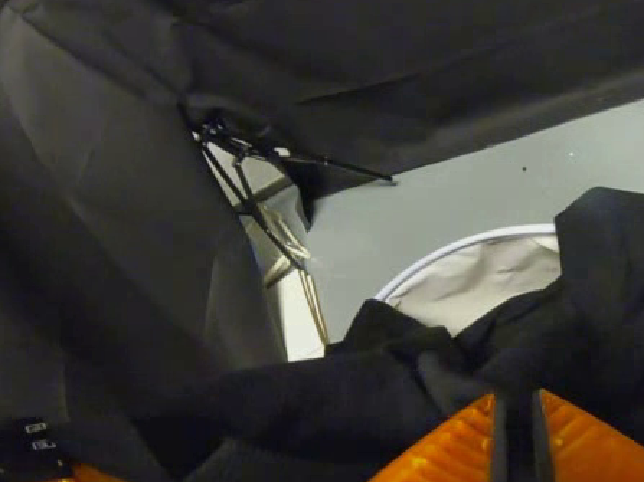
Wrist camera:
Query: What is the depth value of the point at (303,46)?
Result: 86.5cm
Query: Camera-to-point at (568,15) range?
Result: 69.3cm
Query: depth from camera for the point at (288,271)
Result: 124.1cm
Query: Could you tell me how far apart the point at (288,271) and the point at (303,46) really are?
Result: 64.8cm
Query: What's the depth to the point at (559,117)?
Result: 93.9cm
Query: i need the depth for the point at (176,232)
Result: 102.2cm
